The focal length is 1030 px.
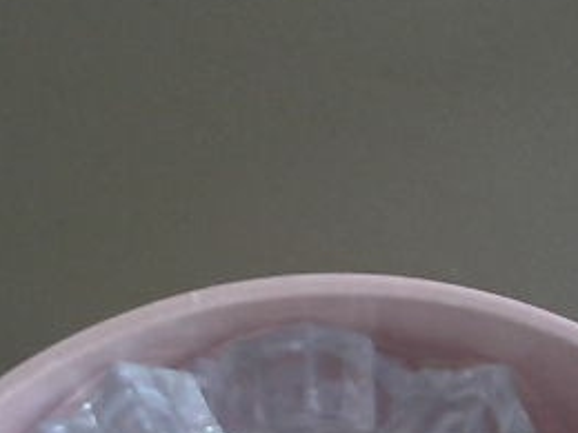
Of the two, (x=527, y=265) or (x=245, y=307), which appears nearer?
(x=245, y=307)

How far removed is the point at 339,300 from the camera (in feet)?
0.580

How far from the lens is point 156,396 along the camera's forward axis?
0.192 meters

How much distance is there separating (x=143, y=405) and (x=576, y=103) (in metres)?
0.151

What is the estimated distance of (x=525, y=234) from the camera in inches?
10.75

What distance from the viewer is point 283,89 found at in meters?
0.277

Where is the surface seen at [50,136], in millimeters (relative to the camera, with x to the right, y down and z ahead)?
(-64, -21, 276)

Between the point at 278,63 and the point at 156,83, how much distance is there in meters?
0.033

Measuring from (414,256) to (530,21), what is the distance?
0.071m

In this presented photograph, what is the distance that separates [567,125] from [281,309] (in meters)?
0.127

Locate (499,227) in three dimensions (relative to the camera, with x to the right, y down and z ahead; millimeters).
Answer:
(56, 3, 273)

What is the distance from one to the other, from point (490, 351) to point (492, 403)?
1.4 cm

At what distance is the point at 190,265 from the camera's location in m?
0.272

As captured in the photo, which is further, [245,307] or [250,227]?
[250,227]

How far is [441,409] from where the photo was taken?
0.207 meters

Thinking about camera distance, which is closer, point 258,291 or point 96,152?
point 258,291

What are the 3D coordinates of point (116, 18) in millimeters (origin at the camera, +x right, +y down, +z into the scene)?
(-47, -53, 279)

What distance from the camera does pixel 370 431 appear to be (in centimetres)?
20.7

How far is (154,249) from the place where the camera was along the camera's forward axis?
10.73 inches

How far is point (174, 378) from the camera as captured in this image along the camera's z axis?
197 millimetres
